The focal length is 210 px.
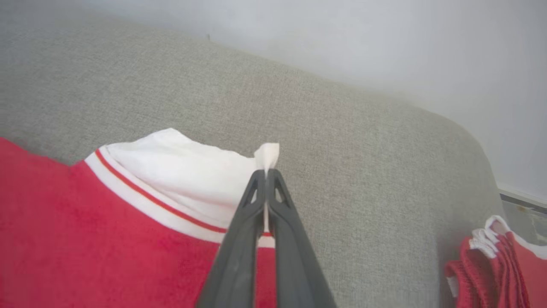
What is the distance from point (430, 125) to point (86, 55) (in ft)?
1.41

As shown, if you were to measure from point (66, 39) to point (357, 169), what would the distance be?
0.35m

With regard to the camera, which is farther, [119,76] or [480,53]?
[480,53]

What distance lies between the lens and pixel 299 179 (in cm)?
19.8

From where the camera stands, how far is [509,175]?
0.59 m

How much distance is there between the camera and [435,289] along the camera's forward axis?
18.5cm

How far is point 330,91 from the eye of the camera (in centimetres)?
27.3

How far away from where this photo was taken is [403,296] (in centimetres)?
17.5

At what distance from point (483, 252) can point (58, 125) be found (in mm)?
372

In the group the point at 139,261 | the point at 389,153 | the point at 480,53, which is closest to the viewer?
the point at 139,261

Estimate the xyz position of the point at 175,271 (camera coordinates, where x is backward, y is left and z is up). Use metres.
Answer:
(-0.150, 0.071, -0.073)

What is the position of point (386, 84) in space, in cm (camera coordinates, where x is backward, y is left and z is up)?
(-42.1, -22.7, 17.3)

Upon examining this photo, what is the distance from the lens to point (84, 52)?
0.21 m

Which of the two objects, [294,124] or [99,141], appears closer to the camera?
[99,141]

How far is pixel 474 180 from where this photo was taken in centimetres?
26.6

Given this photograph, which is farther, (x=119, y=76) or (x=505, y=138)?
(x=505, y=138)

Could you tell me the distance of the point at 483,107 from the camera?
0.42m

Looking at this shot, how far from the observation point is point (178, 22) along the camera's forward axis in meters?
0.39

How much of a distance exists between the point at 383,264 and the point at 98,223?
23.0 centimetres

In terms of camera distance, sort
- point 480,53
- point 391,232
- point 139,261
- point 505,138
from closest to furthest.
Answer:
point 139,261, point 391,232, point 480,53, point 505,138

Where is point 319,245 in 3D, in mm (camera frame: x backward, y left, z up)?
(-175, -38, -63)

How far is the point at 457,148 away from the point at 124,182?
39.3cm

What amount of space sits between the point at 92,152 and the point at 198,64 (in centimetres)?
14.5
